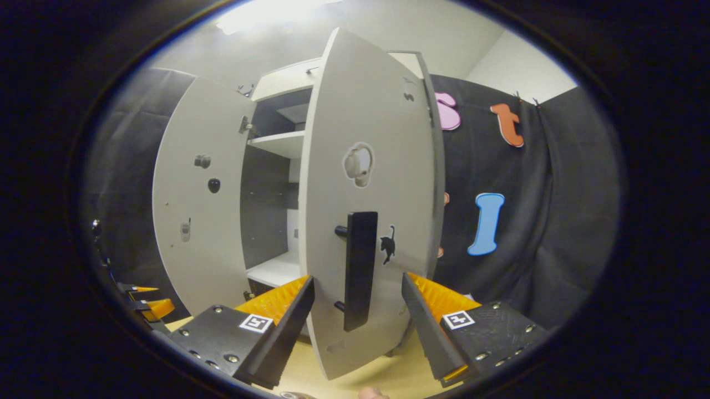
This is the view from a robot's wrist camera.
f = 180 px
Pixel (207, 250) has a depth from the camera of 302 millimeters.
The vector from pixel (458, 113) to pixel (430, 264) has a length of 708 millimeters.
The actual distance between pixel (207, 250) and pixel (491, 204) is close to 970 millimeters.
The range from the camera to pixel (456, 192) is 623 millimeters.
